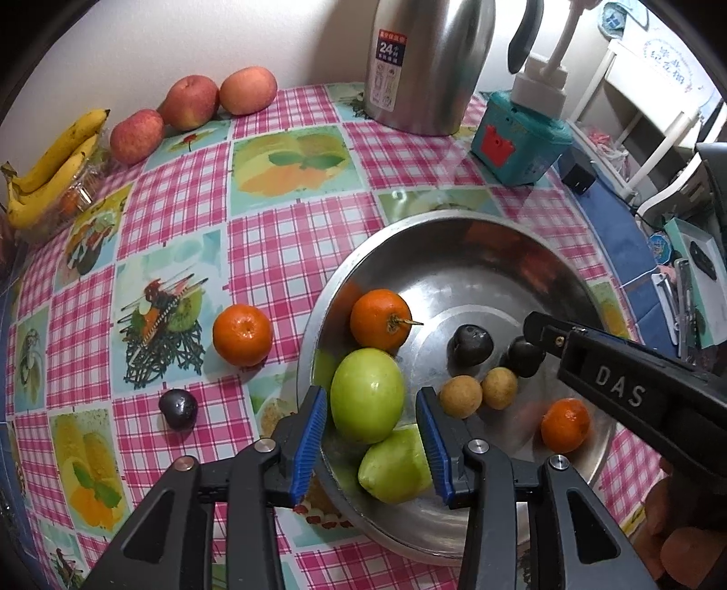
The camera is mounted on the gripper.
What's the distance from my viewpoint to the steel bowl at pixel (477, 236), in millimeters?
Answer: about 186 mm
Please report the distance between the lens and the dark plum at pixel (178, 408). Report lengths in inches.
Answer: about 5.2 in
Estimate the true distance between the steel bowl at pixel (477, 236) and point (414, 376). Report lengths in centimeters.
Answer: about 10.9 cm
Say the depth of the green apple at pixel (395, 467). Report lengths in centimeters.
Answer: about 12.1 cm
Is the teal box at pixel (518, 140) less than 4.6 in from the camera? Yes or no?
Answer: no
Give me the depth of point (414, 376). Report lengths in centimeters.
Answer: about 17.2 cm
